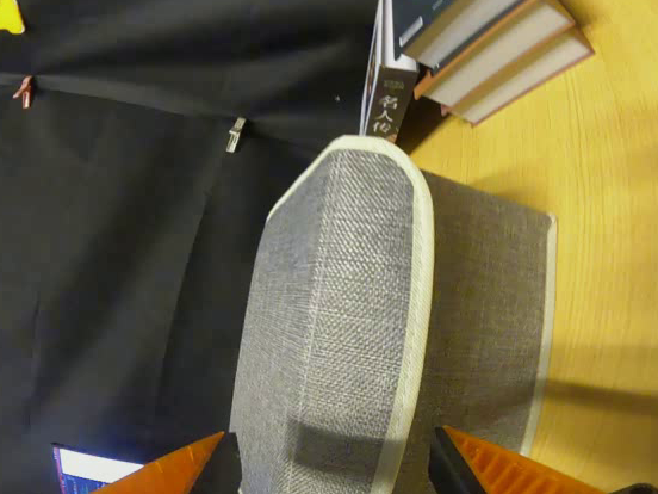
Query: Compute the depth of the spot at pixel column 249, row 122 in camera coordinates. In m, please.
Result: 1.065m, roughly.
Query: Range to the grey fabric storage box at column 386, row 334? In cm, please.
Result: It's 15.9cm away.
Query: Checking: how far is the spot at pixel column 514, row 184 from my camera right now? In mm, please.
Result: Looks like 317mm.
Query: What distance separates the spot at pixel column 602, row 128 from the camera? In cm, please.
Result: 22.8cm or so.
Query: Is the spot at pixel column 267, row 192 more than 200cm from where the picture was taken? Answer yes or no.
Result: no
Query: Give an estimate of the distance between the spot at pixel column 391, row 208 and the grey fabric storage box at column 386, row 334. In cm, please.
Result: That's roughly 6.3cm.
